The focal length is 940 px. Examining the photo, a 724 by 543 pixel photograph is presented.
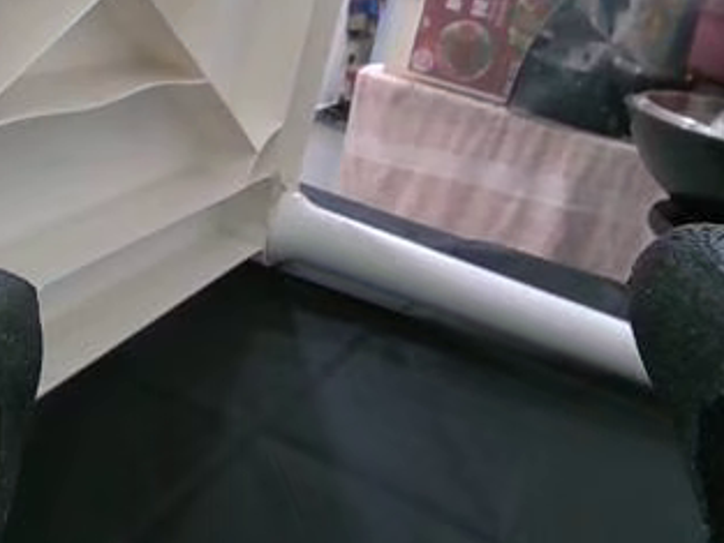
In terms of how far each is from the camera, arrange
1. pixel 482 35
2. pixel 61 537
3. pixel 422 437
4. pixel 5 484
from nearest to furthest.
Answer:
pixel 5 484 → pixel 61 537 → pixel 422 437 → pixel 482 35

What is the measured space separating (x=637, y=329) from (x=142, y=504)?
1.017 feet

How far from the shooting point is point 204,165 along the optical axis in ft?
1.614

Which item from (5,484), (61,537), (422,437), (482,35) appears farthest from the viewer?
(482,35)

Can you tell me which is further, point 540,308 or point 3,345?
point 540,308

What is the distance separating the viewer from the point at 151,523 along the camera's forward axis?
1.213 feet

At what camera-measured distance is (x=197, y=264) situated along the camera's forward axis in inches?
20.90

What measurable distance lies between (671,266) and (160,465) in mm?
340

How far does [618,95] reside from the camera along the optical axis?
1352mm

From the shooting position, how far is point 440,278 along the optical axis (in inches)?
23.70

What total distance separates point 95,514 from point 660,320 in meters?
0.312

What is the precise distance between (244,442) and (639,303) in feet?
1.155

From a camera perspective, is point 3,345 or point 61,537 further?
point 61,537

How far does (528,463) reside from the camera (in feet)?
1.563

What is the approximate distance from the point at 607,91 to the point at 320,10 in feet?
2.962

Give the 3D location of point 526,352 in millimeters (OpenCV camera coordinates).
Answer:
(99, 49, 596)

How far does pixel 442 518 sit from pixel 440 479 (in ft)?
0.100

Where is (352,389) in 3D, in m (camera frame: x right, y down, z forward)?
(-0.006, 0.062, 0.506)

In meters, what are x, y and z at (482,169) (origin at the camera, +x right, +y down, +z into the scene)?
(0.178, -0.153, 1.420)

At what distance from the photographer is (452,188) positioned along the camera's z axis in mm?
1447

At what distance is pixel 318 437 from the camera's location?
1.499 feet

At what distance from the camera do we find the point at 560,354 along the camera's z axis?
0.591m
